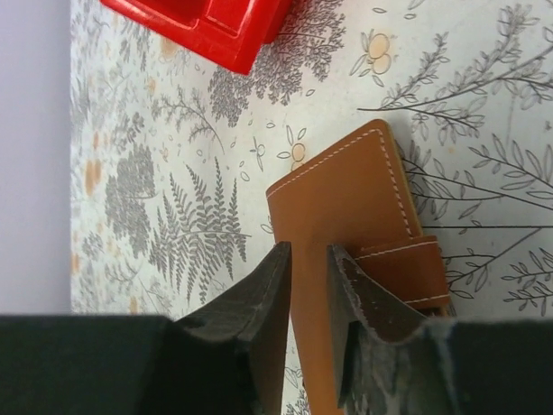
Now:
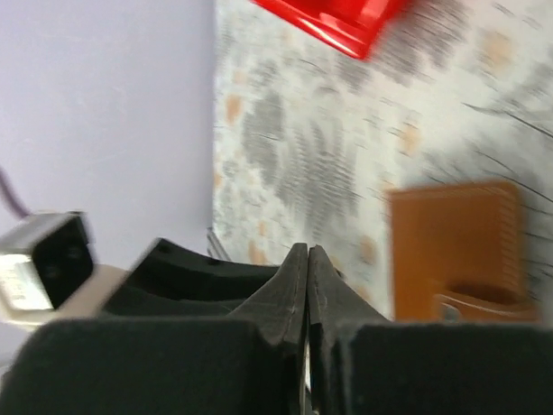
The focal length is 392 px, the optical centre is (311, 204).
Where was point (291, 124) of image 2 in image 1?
[164, 176]
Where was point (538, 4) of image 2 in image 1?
[415, 0]
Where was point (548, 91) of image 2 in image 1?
[438, 76]
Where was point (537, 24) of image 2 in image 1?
[417, 18]
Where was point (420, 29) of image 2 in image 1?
[301, 47]
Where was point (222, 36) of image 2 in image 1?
[79, 101]
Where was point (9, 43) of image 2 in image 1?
out of view
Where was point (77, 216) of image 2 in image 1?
out of view
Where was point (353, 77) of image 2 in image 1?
[231, 109]
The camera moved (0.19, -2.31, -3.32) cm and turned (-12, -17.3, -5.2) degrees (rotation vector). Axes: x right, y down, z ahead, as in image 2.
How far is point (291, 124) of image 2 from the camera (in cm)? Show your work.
Same point in image 1: (164, 176)
Lens distortion: small
With the camera's turn undone = (164, 176) rotated by (12, 17.3, 5.2) degrees = (293, 87)
Disparity in y = 87 - 124 = -37 px
Pixels from centre = 87 - 204 = -117 px
Depth = (focal length * move down - pixels from centre * move ahead) / disparity = (392 * (-2.31) - (-117) * (-3.32)) / (-37) = (-905.52 - 388.44) / (-37) = -1293.96 / (-37) = 35.0 cm
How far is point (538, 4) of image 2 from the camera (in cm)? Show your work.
Same point in image 1: (415, 0)
Lens distortion: small
With the camera's turn undone = (415, 0) rotated by (12, 17.3, 5.2) degrees = (620, -147)
Disparity in y = -147 - 4 = -151 px
Pixels from centre = -147 - 204 = -351 px
Depth = (focal length * move down - pixels from centre * move ahead) / disparity = (392 * (-2.31) - (-351) * (-3.32)) / (-151) = (-905.52 - 1165.32) / (-151) = -2070.84 / (-151) = 13.7 cm
